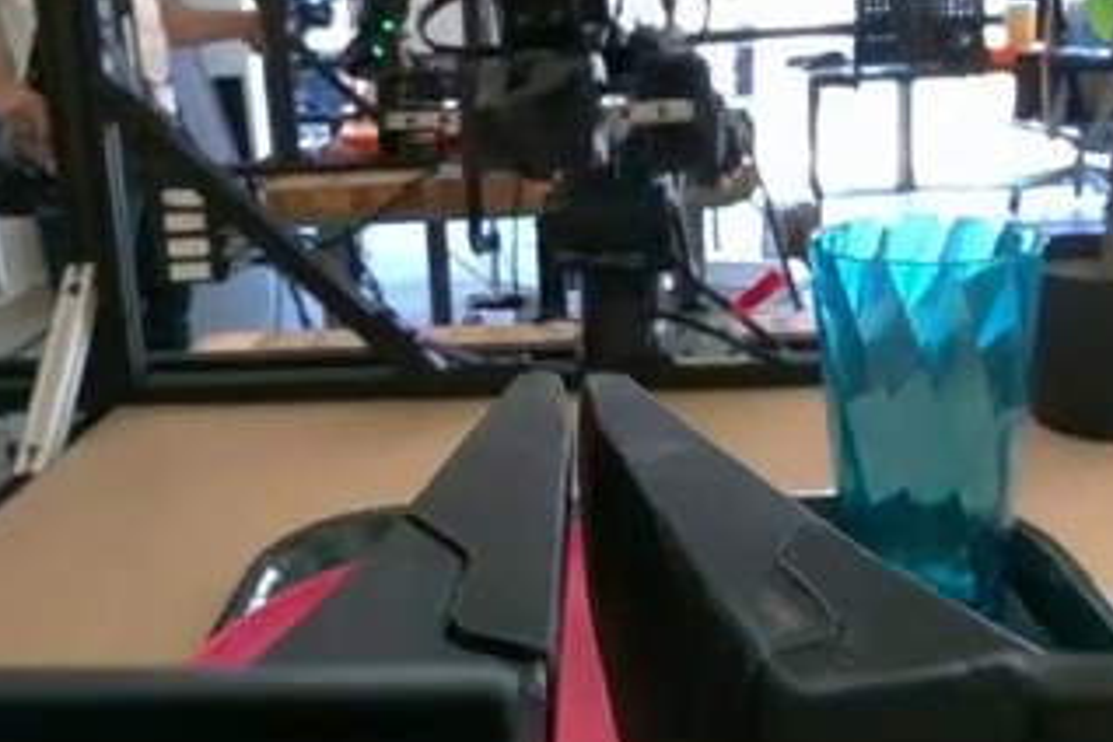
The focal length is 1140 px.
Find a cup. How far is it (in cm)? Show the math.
Pixel: (929, 281)
Edge pixels: (827, 416), (1027, 416)
Apparent span = 1027 - 827 = 200 px
Physical span ≈ 7.5 cm
Distance = focal length × physical span / apparent span = 1140 × 7.5 / 200 = 42.8 cm
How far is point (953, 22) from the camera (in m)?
4.700
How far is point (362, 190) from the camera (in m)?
2.045
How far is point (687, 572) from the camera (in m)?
0.068
